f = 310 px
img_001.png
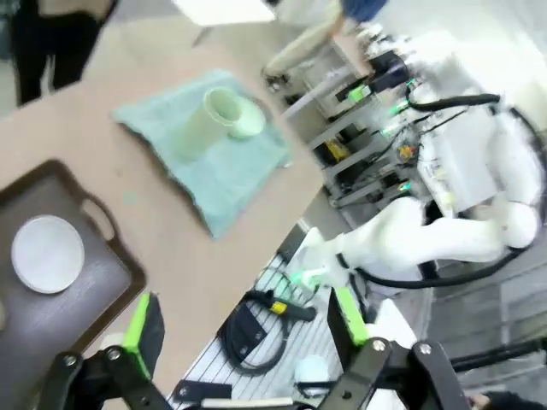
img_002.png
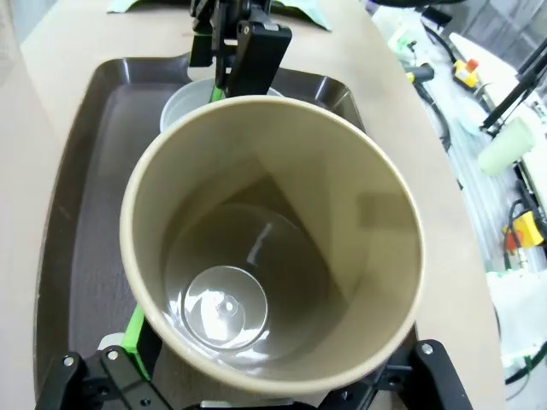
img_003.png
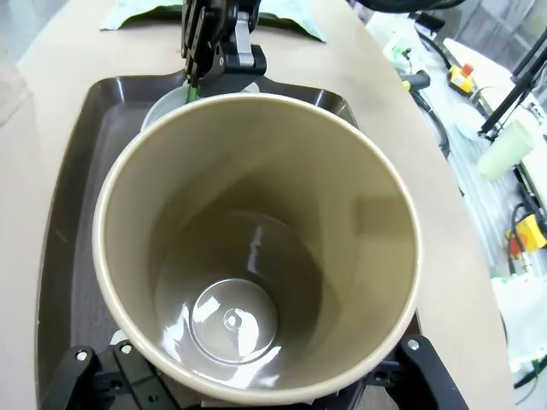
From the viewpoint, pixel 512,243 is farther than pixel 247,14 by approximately 0.34 meters.
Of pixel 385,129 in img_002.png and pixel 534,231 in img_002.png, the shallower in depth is pixel 385,129 in img_002.png.
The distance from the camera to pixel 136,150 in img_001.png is 0.60 meters.
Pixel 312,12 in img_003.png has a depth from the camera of 0.53 meters.
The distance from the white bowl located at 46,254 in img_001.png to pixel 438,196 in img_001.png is 2.27 meters.
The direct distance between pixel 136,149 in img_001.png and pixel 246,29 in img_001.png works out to 2.91 meters.
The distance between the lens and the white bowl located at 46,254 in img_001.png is 0.39 meters.
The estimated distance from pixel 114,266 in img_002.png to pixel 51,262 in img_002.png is 0.05 meters.
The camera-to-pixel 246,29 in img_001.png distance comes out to 2.89 meters.
